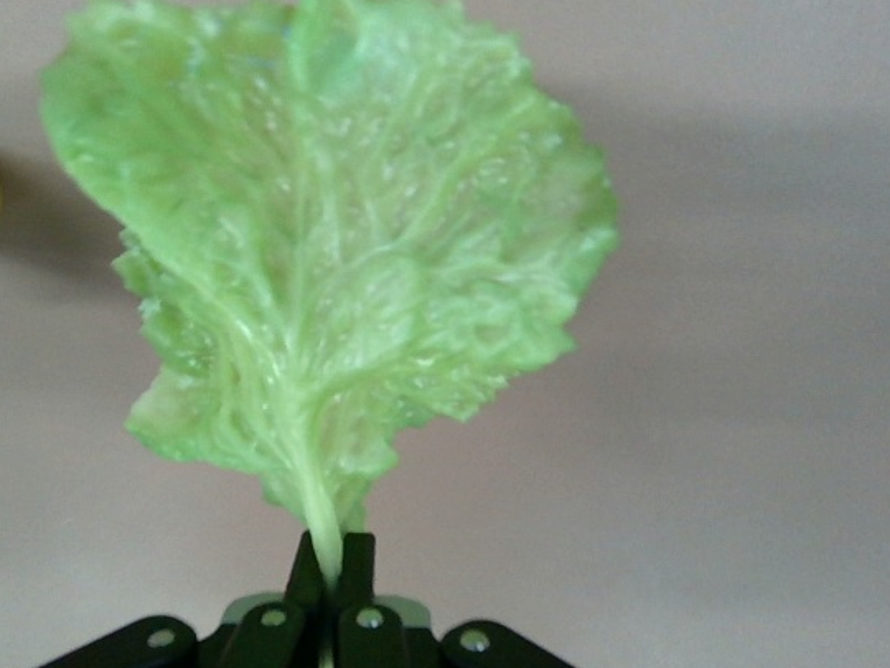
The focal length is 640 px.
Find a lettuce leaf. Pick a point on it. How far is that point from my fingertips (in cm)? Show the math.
Where the fingertips would meet: pixel (341, 571), depth ≈ 16.4 cm
Lettuce leaf: pixel (330, 236), depth ≈ 13.6 cm
Forward = object depth − fingertip depth = 13.6 − 16.4 = -2.8 cm
Right of the fingertips ≈ 0.0 cm
Down from the fingertips ≈ -8.2 cm
Distance = √(forward² + right² + down²) = √((-2.8)² + 0.0² + (-8.2)²) = 8.7 cm
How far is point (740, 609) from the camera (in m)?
0.35
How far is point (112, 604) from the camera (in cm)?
37.4
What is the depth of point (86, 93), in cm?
12.5
